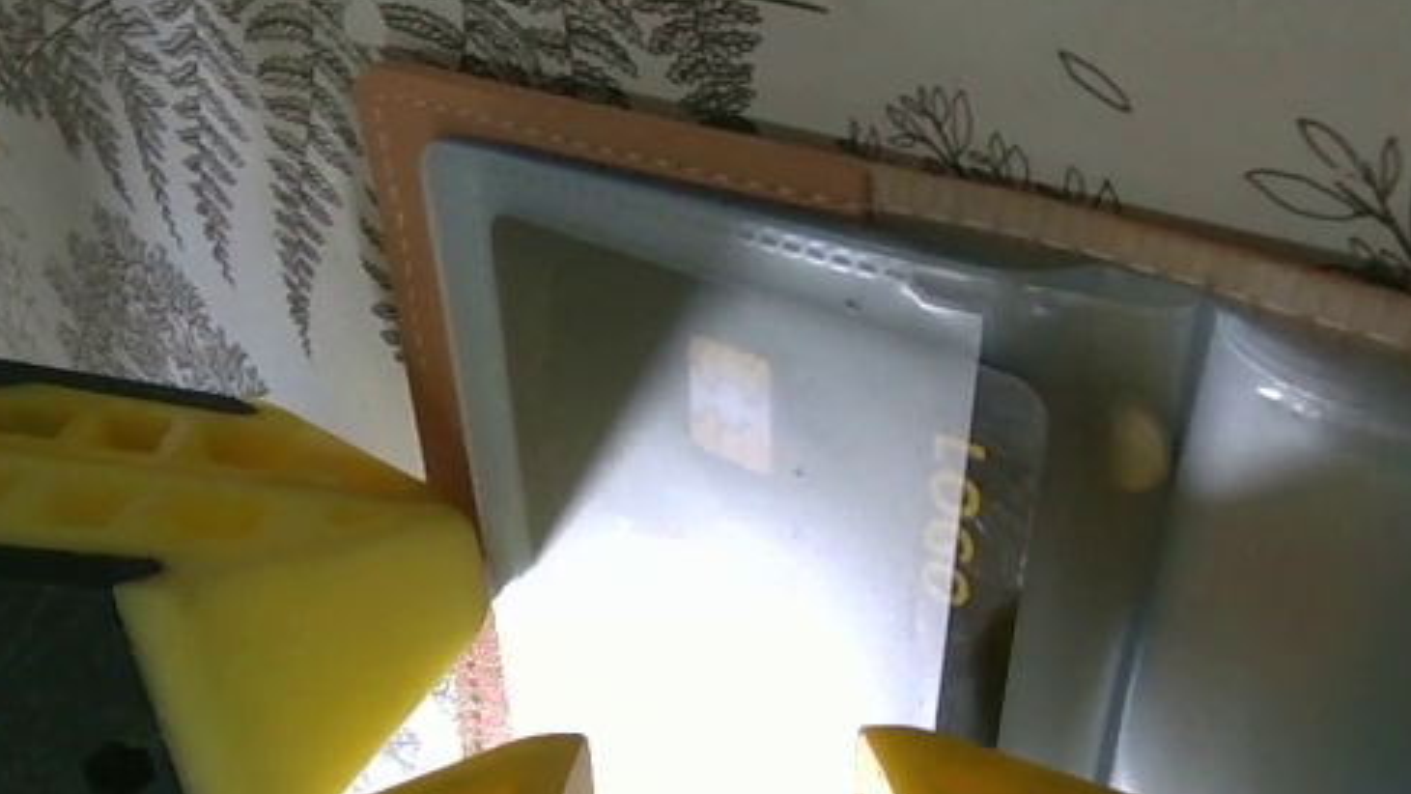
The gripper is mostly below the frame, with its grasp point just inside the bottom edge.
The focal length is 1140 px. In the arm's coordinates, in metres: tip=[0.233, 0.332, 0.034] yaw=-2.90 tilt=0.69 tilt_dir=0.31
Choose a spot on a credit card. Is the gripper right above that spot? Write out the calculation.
Credit card: at (763, 499)
Spot straight below the gripper: (853, 657)
Error right in the picture ≈ -0.010 m
Error up in the picture ≈ 0.014 m
Picture right, in the arm's axes = (cos(yaw), sin(yaw)) = (cos(-2.90), sin(-2.90)) = (-0.971, -0.239)
Picture up, in the arm's axes = (-sin(yaw), cos(yaw)) = (0.239, -0.971)
Move = error right × picture right + error up × picture up = -0.010 × (-0.971, -0.239) + 0.014 × (0.239, -0.971) = (0.013, -0.011) m
Target = tip + move = (0.233, 0.332) + (0.013, -0.011) = (0.246, 0.321) m
Length of the move = √(0.013² + (-0.011)²) = 0.017 m
Lined up (within 0.02 m)? 0.017 < 0.02, so yes
